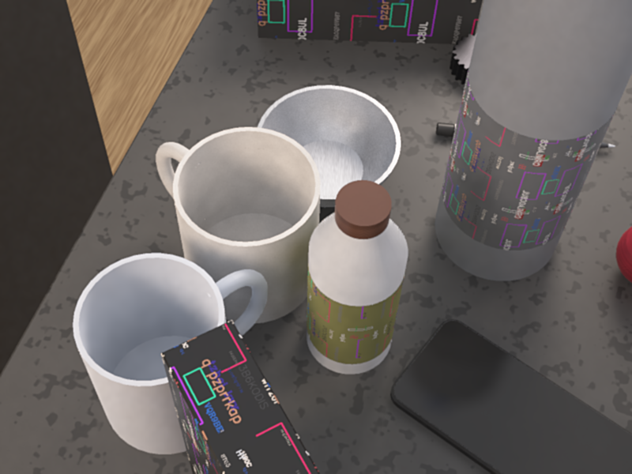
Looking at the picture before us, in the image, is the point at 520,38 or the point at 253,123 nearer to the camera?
the point at 520,38

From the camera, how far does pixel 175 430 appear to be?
55.7 cm

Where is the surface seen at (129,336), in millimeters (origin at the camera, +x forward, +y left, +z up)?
(606, 119, -64)

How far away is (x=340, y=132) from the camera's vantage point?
2.350 feet

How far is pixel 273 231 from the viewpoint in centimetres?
67.2

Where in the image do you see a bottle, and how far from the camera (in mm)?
[355, 280], 523 mm

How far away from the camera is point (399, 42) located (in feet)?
2.557

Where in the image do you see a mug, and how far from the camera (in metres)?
(246, 206), 0.672 metres

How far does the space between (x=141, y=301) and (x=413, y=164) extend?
0.242m

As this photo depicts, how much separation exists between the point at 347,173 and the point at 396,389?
0.176 meters

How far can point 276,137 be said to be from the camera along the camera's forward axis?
602 mm

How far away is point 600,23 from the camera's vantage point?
0.459 metres

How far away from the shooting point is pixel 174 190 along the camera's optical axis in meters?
0.576

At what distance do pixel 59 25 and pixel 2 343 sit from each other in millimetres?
433

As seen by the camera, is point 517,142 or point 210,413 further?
point 517,142

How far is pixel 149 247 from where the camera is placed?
0.667m

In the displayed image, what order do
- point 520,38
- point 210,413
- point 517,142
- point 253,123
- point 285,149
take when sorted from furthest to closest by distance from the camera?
point 253,123 > point 285,149 > point 517,142 > point 520,38 > point 210,413

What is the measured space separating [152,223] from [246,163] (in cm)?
9.4

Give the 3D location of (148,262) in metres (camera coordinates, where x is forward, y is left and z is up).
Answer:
(0.547, 0.097, -0.015)
